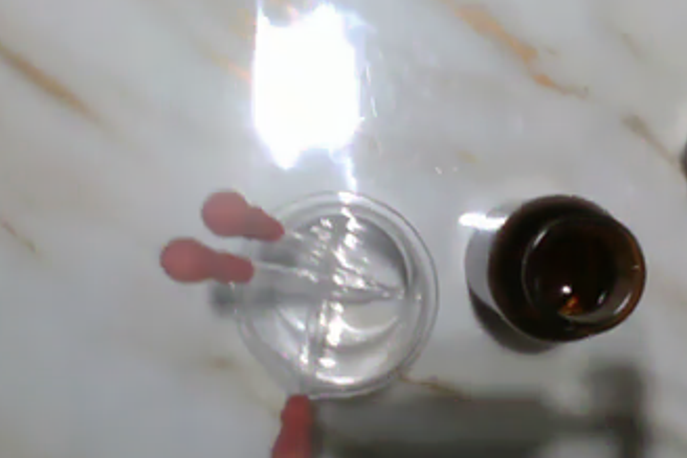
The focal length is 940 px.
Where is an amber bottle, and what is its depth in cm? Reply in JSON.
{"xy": [566, 266], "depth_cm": 32.7}
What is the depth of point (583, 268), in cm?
32.7
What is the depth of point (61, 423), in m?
0.413
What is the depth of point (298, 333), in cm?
41.7
